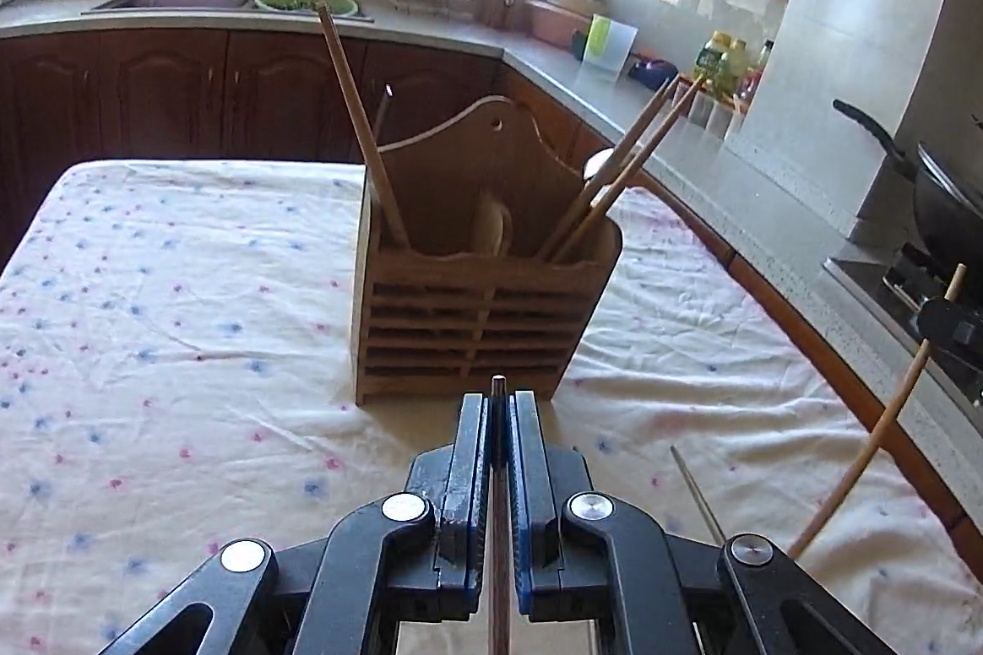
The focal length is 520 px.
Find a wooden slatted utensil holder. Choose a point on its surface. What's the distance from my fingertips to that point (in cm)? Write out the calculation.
Where the fingertips would meet: pixel (490, 411), depth ≈ 13.1 cm
Wooden slatted utensil holder: pixel (448, 312), depth ≈ 29.6 cm
Ahead = object depth − fingertip depth = 29.6 − 13.1 = 16.5 cm
Right of the fingertips ≈ -2.4 cm
Down from the fingertips ≈ -1.3 cm
Distance = √(ahead² + right² + down²) = √(16.5² + (-2.4)² + (-1.3)²) = 16.7 cm
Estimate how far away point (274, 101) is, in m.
1.191
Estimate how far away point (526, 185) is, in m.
0.327
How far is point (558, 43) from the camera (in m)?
1.614
